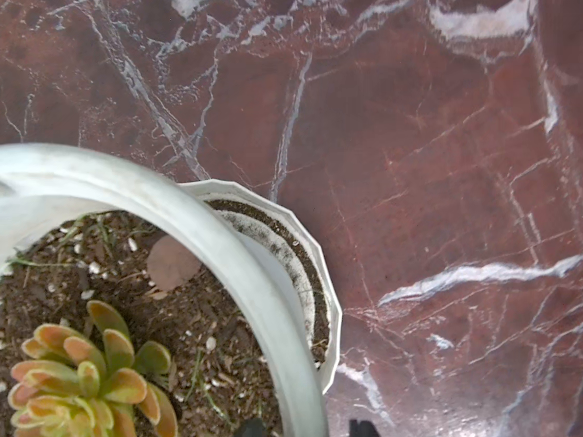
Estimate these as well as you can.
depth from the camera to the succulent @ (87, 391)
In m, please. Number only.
0.119
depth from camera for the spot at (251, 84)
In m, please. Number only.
0.242
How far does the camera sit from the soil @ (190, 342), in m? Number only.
0.133
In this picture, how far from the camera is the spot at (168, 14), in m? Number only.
0.252
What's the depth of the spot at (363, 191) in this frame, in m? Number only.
0.229
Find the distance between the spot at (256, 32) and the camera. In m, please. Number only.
0.244
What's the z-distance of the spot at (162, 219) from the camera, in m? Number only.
0.094
